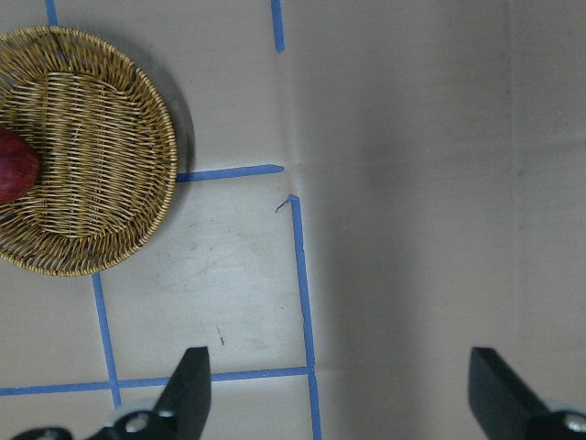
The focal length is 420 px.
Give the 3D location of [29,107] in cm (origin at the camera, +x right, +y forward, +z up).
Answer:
(-29.0, 45.7, 12.1)

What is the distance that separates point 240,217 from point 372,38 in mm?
239

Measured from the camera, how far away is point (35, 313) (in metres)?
0.501

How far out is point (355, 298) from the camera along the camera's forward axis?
48.7cm

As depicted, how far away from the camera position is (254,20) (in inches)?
17.65

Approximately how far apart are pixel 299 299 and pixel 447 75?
0.294 meters

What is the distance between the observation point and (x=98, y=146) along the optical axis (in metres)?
0.465

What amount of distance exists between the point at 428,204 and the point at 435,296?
0.106m

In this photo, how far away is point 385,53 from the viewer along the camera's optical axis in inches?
17.69

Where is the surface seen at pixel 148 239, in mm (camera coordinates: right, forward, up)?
(-157, 450, -22)

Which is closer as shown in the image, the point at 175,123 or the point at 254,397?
the point at 175,123

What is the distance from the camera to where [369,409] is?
0.506 metres

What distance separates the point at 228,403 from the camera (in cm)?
51.0

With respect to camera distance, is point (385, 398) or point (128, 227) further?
point (385, 398)

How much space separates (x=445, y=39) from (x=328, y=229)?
0.237 m

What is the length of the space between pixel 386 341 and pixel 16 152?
444 millimetres

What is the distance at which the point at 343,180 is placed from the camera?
46.9 cm

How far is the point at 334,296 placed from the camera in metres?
0.487

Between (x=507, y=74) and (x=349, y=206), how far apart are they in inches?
8.58

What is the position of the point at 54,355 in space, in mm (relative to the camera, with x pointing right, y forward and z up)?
(-292, 508, -164)

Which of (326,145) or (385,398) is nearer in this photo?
(326,145)
